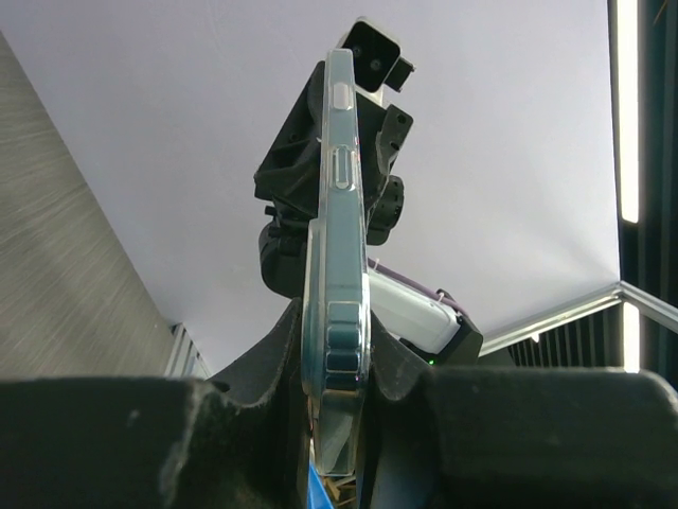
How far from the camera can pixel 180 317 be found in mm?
779

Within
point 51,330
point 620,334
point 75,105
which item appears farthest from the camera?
point 620,334

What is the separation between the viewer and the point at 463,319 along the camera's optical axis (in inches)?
18.69

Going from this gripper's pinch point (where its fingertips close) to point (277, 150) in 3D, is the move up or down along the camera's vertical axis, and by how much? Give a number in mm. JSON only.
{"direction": "up", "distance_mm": 90}

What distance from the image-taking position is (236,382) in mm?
76

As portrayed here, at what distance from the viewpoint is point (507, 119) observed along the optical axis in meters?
0.73

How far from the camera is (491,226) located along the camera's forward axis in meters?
0.81

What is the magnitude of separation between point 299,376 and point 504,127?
0.76 meters

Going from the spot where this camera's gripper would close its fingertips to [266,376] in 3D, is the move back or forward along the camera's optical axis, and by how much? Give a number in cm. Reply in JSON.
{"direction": "back", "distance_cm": 7.0}

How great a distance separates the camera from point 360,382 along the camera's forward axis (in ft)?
0.28

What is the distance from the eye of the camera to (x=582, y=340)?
2809mm

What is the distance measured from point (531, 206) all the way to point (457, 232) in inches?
6.11

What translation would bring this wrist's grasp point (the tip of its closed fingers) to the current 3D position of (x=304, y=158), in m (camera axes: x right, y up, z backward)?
(-0.017, 0.073, -0.084)

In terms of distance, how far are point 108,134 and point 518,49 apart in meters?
0.68

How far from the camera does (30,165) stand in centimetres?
49.6

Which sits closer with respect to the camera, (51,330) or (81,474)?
(81,474)

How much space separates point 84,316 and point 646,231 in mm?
2216

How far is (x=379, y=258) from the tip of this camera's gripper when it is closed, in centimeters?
65.4

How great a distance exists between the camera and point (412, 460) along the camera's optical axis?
0.151 feet

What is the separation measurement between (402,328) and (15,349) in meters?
0.38

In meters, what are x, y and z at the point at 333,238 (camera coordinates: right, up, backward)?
(-0.001, 0.004, -0.091)

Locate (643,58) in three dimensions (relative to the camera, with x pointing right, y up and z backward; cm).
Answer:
(117.7, 76.6, -159.5)

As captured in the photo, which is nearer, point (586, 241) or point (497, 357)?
point (586, 241)

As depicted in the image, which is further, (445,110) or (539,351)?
(539,351)

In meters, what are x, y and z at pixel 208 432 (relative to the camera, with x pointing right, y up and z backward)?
(-0.012, -0.016, -0.037)

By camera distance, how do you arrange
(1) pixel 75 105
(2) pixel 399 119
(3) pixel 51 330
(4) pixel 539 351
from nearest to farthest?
(2) pixel 399 119
(3) pixel 51 330
(1) pixel 75 105
(4) pixel 539 351

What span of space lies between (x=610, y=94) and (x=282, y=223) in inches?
27.28
